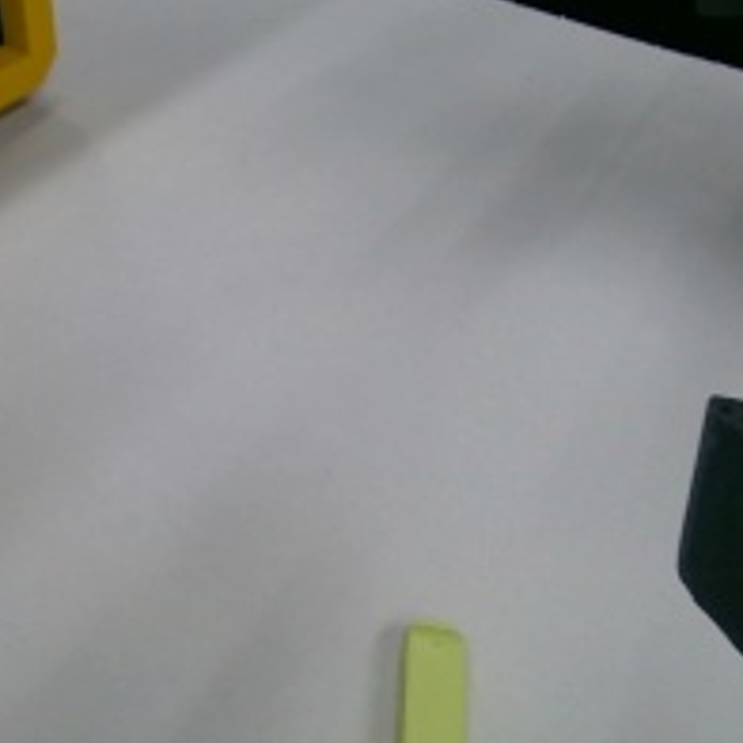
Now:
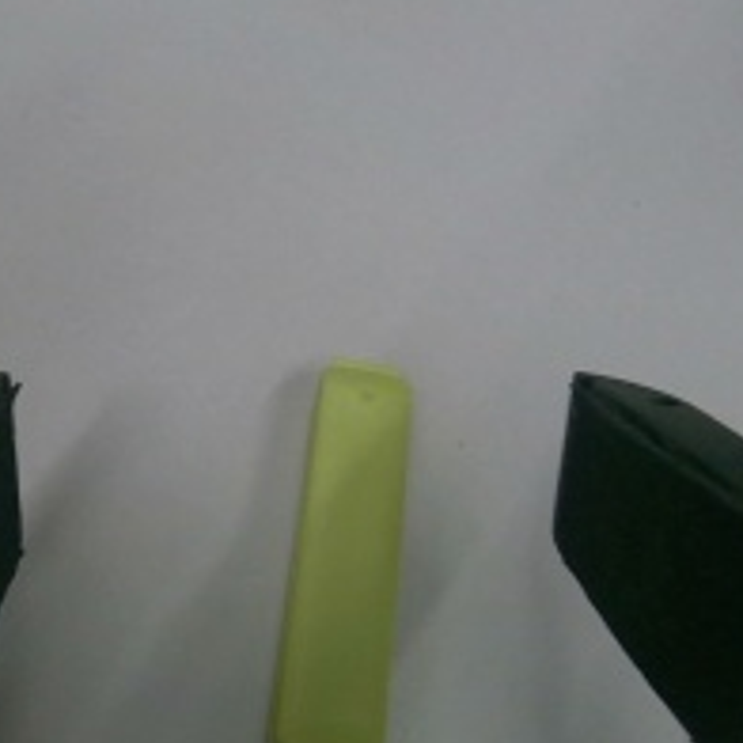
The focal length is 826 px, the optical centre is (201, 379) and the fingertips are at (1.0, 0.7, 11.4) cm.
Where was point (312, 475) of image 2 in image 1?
[405, 697]
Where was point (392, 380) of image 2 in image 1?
[455, 634]
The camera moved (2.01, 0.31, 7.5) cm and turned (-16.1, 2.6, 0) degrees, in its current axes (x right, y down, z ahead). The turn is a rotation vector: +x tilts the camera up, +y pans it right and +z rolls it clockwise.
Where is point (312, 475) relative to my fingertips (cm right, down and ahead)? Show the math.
In image 1: (405, 697)
Lens distortion: small
With the camera's turn undone = (405, 697) rotated by (16.1, -2.6, 0) degrees = (354, 449)
Parallax in x = 354 - 312 = 42 px
Pixels from centre = 354 - 201 = 153 px
Depth = (focal length · move right - pixels from centre · move ahead) / parallax = (826 · 2.01 - 153 · 7.5) / 42 = (1660.26 - 1147.5) / 42 = 512.76 / 42 = 12.2 cm
Right of the camera = (x - centre x) · depth / focal length = (312 - 201) · 12.2 / 826 = 1.6 cm
Down from the camera = (y - centre y) · depth / focal length = (475 - 379) · 12.2 / 826 = 1.4 cm
From the fingertips = (right, down, depth) - fingertips = (1.6, 1.4, 12.2) - (1.0, 0.7, 11.4) = (0.6, 0.7, 0.8) cm
Would the fingertips close on that exact spot? maybe
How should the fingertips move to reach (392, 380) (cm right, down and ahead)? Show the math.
In image 1: (455, 634)
Lens distortion: small
With the camera's turn undone = (455, 634) rotated by (16.1, -2.6, 0) degrees = (404, 393)
Parallax in y = 393 - 380 = 13 px
Pixels from centre = 393 - 379 = 14 px
Depth = (focal length · move down - pixels from centre · move ahead) / parallax = (826 · 0.31 - 14 · 7.5) / 13 = (256.06 - 105) / 13 = 151.06 / 13 = 11.6 cm
Right of the camera = (x - centre x) · depth / focal length = (392 - 201) · 11.6 / 826 = 2.7 cm
Down from the camera = (y - centre y) · depth / focal length = (380 - 379) · 11.6 / 826 = 0.0 cm
From the fingertips = (right, down, depth) - fingertips = (2.7, 0.0, 11.6) - (1.0, 0.7, 11.4) = (1.7, -0.7, 0.2) cm
Would the fingertips close on that exact spot? yes
